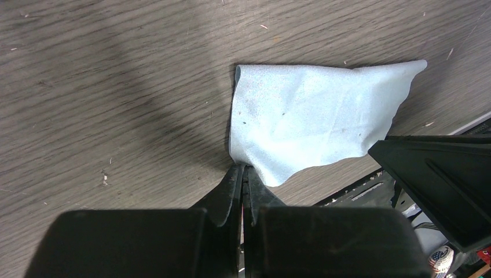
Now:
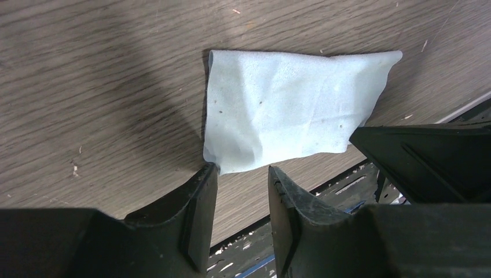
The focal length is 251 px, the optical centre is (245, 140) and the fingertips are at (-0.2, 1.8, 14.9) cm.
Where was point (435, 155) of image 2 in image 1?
[465, 175]
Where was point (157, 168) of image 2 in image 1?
[181, 177]
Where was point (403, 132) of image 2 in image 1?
[427, 148]
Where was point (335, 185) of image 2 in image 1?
[352, 192]
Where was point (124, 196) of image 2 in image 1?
[149, 203]
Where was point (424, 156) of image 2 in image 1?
[452, 176]
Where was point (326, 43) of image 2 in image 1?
[350, 54]
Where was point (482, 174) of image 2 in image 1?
out of view
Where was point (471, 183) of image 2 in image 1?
out of view
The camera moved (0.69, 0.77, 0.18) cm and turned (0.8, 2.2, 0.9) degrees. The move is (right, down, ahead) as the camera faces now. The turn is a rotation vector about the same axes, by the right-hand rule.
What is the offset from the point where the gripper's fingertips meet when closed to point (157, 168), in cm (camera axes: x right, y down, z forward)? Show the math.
In image 1: (181, 177)
Lens distortion: small
Without the rotation = (181, 177) rotated by (-0.8, -2.2, -0.9) degrees = (171, 182)
Parallax in x = 171 - 157 = 14 px
Pixels from centre = 171 - 245 = -74 px
Depth = (focal length * move right - pixels from centre * move ahead) / parallax = (251 * 0.69 - (-74) * 0.18) / 14 = (173.19 - (-13.32)) / 14 = 186.51 / 14 = 13.3 cm
Right of the camera = (x - centre x) * depth / focal length = (157 - 245) * 13.3 / 251 = -4.7 cm
Down from the camera = (y - centre y) * depth / focal length = (168 - 140) * 13.3 / 251 = 1.5 cm
Offset = (right, down, depth) - fingertips = (-4.7, 1.5, 13.3) - (-0.2, 1.8, 14.9) = (-4.5, -0.3, -1.6) cm
Is that point where the fingertips would close? maybe
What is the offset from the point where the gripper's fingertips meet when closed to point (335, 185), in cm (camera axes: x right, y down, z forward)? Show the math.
In image 1: (352, 192)
Lens distortion: small
Without the rotation = (352, 192) rotated by (-0.8, -2.2, -0.9) degrees = (342, 193)
Parallax in y = 193 - 185 = 8 px, too small to triangulate
Estimated depth ~ 23.5 cm
Right of the camera = (x - centre x) * depth / focal length = (335 - 245) * 23.5 / 251 = 8.4 cm
Down from the camera = (y - centre y) * depth / focal length = (185 - 140) * 23.5 / 251 = 4.2 cm
Offset = (right, down, depth) - fingertips = (8.4, 4.2, 23.5) - (-0.2, 1.8, 14.9) = (8.6, 2.4, 8.6) cm
Is that point where the fingertips would close? no
